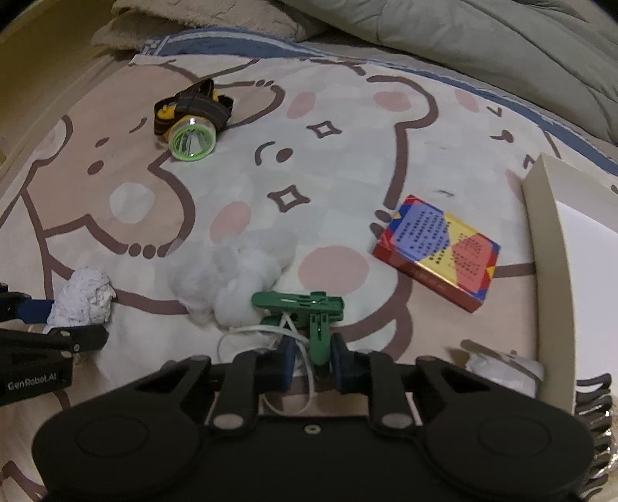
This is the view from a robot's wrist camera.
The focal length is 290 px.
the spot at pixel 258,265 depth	17 cm.
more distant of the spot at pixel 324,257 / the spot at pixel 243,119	The spot at pixel 243,119.
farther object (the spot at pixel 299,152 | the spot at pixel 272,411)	The spot at pixel 299,152.
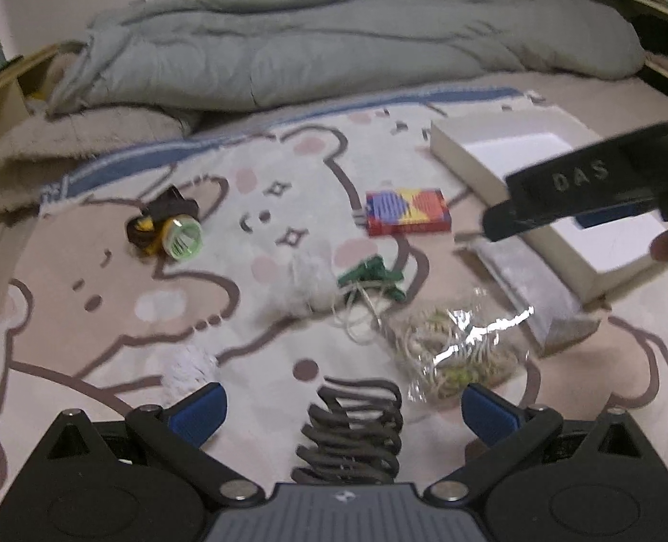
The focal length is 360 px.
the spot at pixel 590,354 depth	25 cm.
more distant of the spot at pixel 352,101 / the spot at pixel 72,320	The spot at pixel 352,101.
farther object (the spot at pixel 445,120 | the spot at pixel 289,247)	The spot at pixel 445,120.
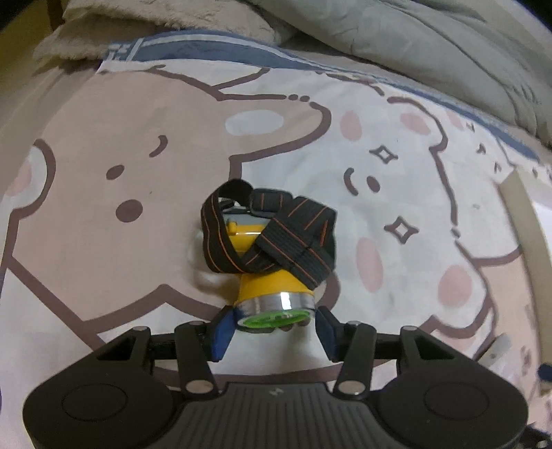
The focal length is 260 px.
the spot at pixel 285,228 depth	14 cm.
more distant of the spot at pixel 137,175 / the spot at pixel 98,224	The spot at pixel 137,175.
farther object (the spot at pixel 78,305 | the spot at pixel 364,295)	The spot at pixel 364,295.
